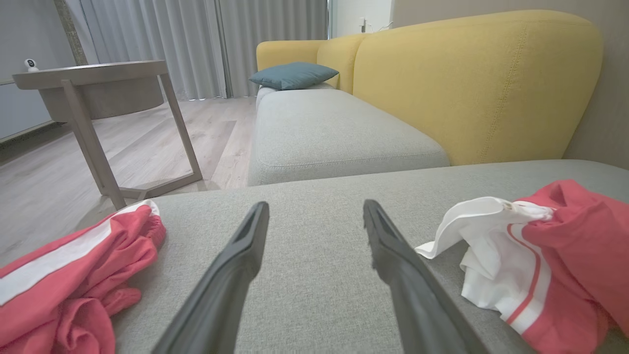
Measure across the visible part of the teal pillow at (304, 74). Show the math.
True size ~ 63.6 cm
Edge pixels: (250, 80), (336, 71)
Size in pixels = sqrt((336 - 250)**2 + (80 - 71)**2) = 86 px
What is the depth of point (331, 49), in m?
1.999
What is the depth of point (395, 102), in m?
1.032
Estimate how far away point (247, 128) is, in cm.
208.4
